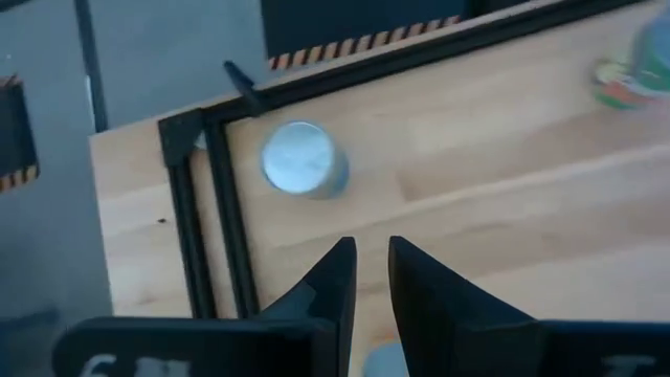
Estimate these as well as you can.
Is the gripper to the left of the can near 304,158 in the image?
no
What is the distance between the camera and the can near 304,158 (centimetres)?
30.1
